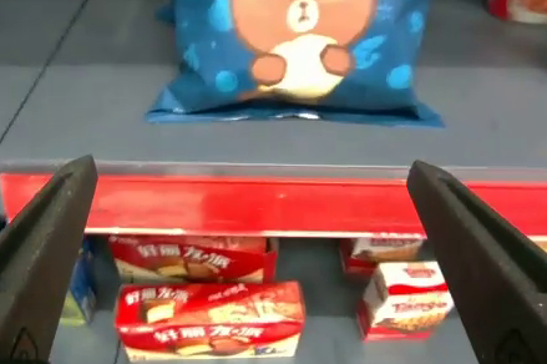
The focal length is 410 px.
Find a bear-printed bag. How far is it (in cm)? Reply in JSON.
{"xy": [300, 28], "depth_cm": 27.4}
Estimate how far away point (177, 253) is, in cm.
61.0
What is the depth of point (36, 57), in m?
0.368
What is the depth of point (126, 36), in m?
0.397
